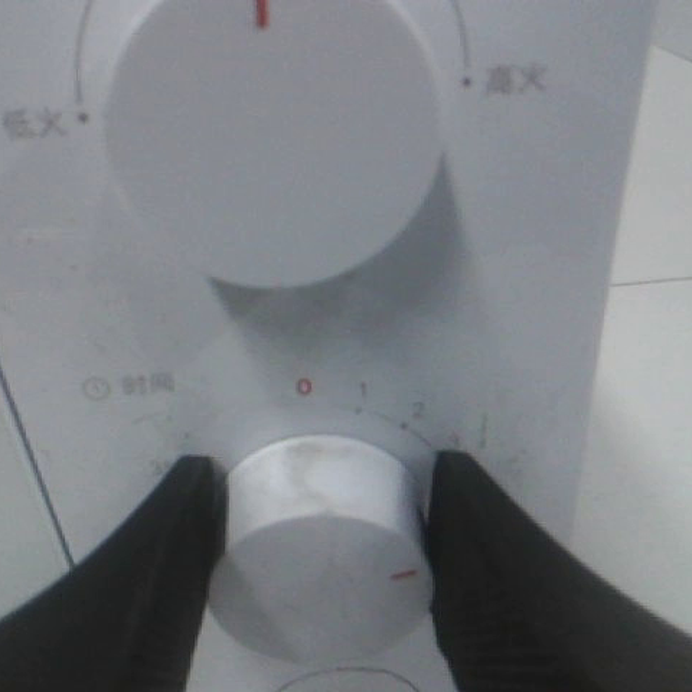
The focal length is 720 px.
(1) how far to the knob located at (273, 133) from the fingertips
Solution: 6.6 cm
